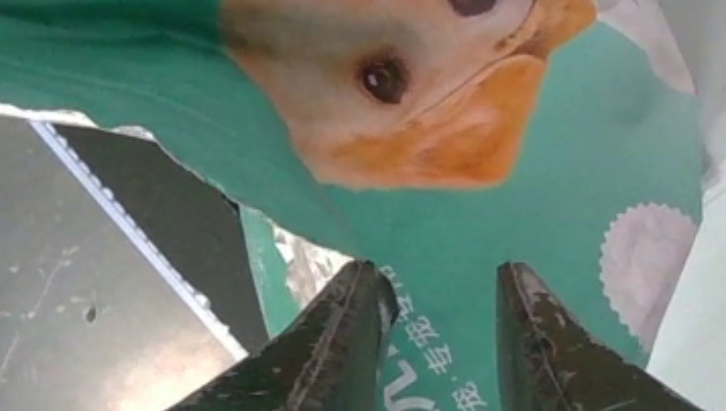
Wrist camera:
Operator: The spot at pixel 66,328 is how far from the camera? No need to be exact. Tell me briefly.
Robot: It's about 59 cm away.
Operator: More than 100 cm between the camera and the spot at pixel 131,308? True or false?
Robot: False.
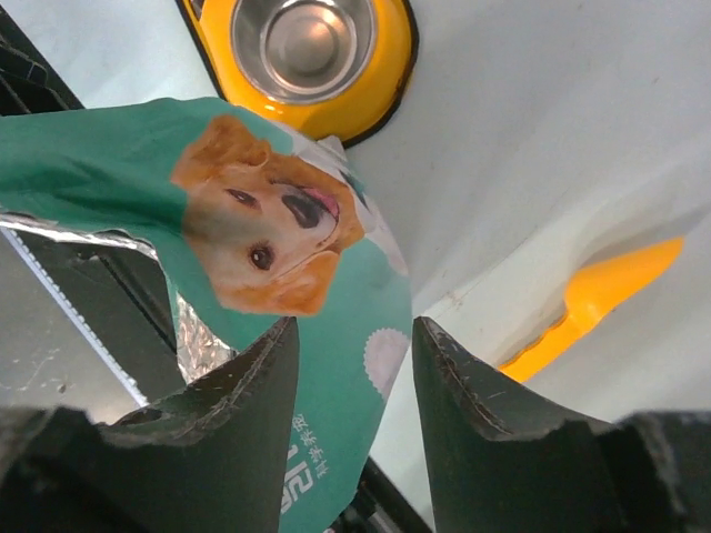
Operator: The spot at pixel 379,303 is how far from the camera? No need to be exact. Tell me briefly.
Robot: It's about 24 cm away.
Operator: More than 23 cm between the camera and the spot at pixel 691,299? True or false?
Robot: True.
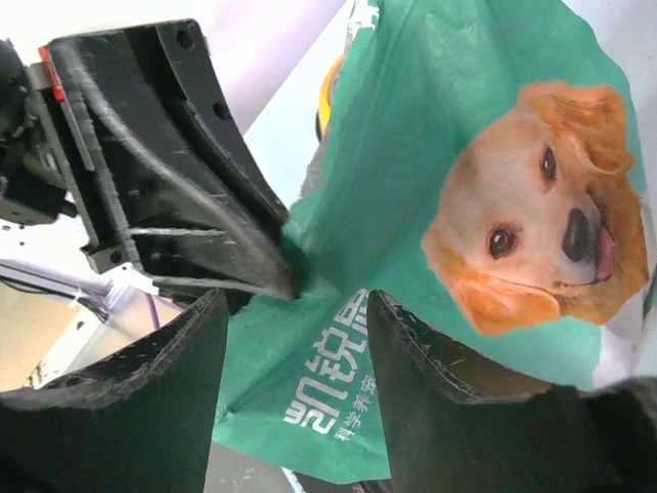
Operator: The spot at pixel 166,221 is how far from the camera? No need to be exact. Tell me briefly.
Robot: It's about 18 cm away.
Operator: More than 10 cm between the camera and the spot at pixel 354,69? True or false?
Robot: True.
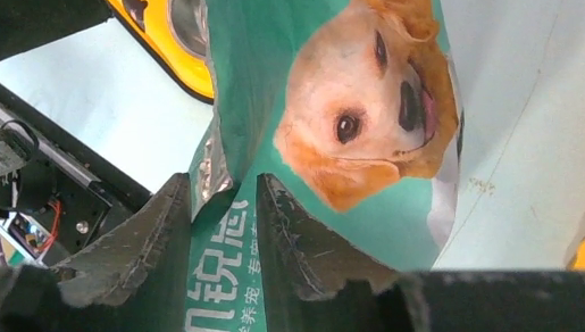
Operator: The spot at pixel 491,102 is how far from the camera? No need to be exact. Tell me briefly.
Robot: It's about 46 cm away.
Operator: More than 10 cm between the camera and the spot at pixel 372,213? True or false?
Robot: True.
